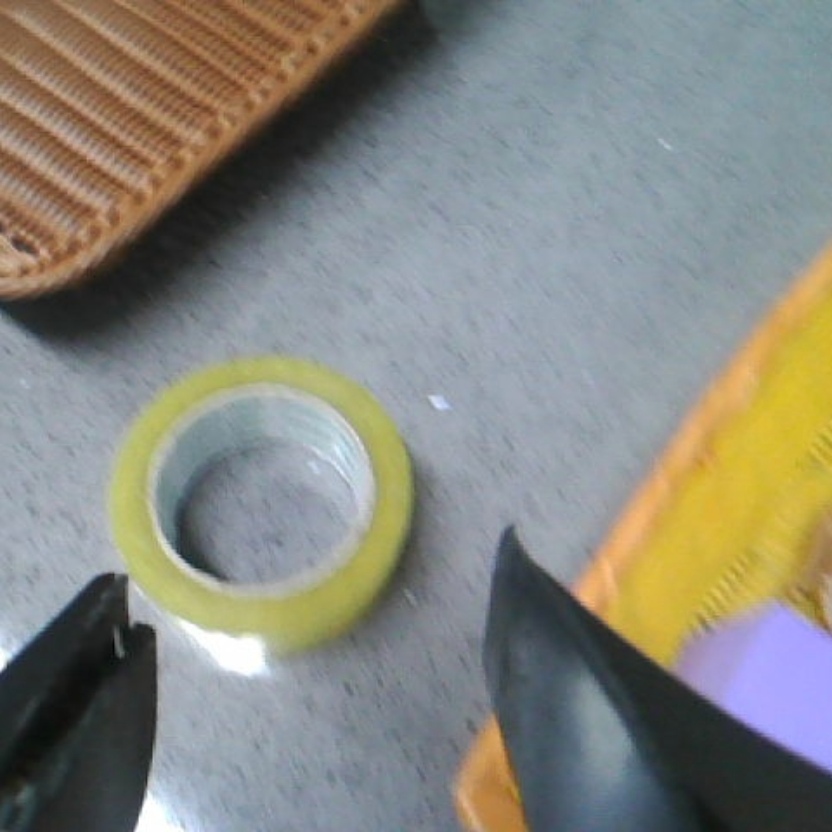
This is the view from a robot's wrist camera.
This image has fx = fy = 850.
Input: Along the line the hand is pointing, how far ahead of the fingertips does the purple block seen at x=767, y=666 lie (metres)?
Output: 0.112 m ahead.
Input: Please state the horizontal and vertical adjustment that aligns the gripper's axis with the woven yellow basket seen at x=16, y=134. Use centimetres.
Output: It's 14.6 cm to the left and 4.3 cm up.
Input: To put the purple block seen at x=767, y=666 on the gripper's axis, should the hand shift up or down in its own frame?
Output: To aim directly at the purple block seen at x=767, y=666, the end effector must shift, in its own frame, down.
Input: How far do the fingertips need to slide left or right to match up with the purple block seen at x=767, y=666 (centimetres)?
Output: 13.4 cm to the right, approximately.
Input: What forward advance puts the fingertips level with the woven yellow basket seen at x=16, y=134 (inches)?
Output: Roughly 13.7 in ahead of the tips.
